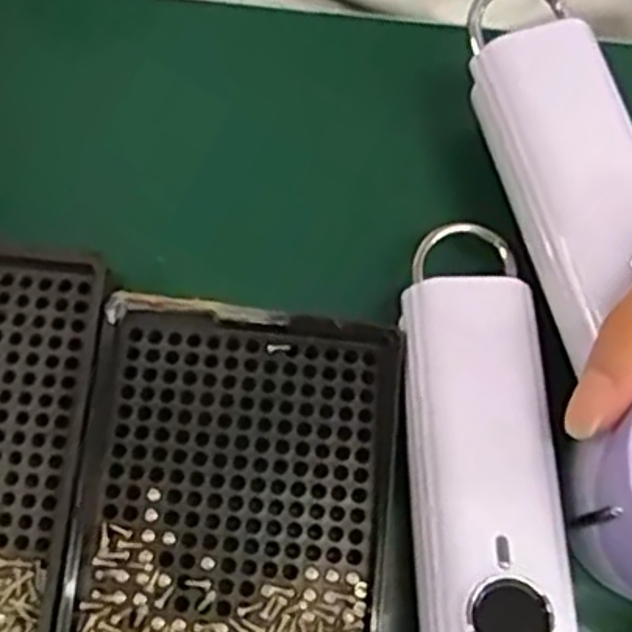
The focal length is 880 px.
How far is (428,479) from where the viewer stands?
9.57 inches

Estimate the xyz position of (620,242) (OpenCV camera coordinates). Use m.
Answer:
(0.086, -0.020, 0.258)

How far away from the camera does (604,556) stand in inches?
9.80

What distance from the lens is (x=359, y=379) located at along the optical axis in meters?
0.270

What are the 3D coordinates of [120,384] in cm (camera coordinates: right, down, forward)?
(-6.0, 2.2, 26.6)

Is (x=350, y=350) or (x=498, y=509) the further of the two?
(x=350, y=350)

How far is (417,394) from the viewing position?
25.7cm

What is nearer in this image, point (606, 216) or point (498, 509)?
point (498, 509)

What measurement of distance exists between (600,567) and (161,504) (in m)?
0.131

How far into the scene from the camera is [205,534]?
0.825 feet

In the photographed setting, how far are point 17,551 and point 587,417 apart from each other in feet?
0.540

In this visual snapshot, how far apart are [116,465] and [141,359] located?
0.110ft

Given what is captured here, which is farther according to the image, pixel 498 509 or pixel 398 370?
pixel 398 370

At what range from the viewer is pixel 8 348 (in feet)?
0.878

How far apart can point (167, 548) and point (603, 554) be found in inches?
4.93

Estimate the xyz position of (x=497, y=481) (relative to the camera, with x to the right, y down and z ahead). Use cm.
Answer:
(4.9, 4.6, 24.0)

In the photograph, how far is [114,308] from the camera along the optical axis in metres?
0.264

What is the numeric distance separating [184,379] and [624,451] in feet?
0.416

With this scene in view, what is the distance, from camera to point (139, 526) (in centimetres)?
25.1

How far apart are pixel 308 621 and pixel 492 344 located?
98mm

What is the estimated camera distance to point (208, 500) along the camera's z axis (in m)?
0.255
